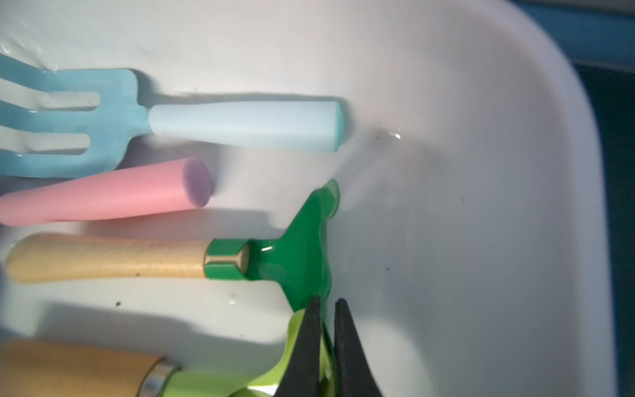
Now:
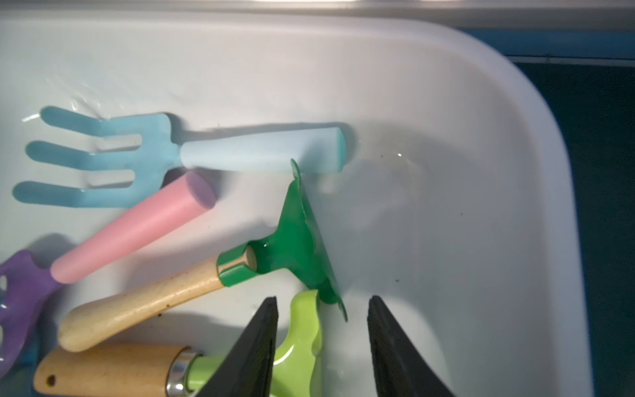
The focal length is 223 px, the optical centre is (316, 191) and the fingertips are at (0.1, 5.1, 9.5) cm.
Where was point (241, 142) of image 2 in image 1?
[223, 110]
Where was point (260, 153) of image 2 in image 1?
[246, 125]
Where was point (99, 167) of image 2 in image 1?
[42, 128]
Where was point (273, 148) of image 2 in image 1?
[262, 121]
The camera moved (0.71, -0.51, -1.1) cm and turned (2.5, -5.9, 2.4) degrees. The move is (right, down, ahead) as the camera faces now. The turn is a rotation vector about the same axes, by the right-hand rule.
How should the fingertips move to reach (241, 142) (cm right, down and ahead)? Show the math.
Same point in image 1: (223, 110)
Lens distortion: small, but non-square pixels can throw off triangulation
Estimated depth ≈ 13.5 cm
Right of the camera ≈ -4.5 cm
Down from the camera ≈ -2.8 cm
From the fingertips = (right, down, depth) - fingertips = (-4.5, -2.8, 13.5) - (0.1, 5.1, 9.5) = (-4.6, -7.9, 4.0) cm
Between the fingers? no
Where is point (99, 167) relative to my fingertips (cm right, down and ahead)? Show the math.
Same point in image 1: (42, 128)
Lens distortion: small, but non-square pixels can throw off triangulation
Estimated depth ≈ 15.9 cm
Right of the camera ≈ -15.6 cm
Down from the camera ≈ -1.6 cm
From the fingertips = (right, down, depth) - fingertips = (-15.6, -1.6, 15.9) - (0.1, 5.1, 9.5) = (-15.7, -6.7, 6.4) cm
Between the fingers? no
